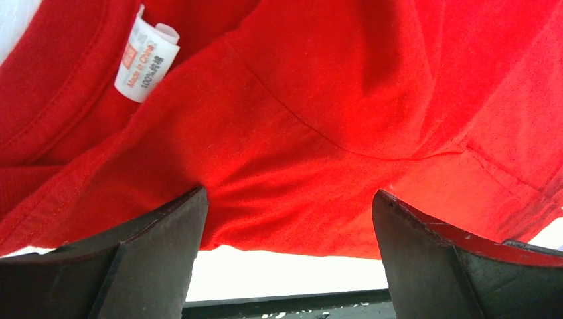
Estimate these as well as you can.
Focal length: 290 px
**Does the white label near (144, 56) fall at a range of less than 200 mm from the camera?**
yes

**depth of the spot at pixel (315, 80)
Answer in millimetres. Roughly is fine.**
138 mm

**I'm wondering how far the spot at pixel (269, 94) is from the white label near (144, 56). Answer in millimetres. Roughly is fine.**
53 mm

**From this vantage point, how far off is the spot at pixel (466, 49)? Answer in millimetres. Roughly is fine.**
170 mm

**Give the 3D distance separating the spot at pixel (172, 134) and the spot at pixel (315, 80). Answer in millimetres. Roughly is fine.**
70 mm

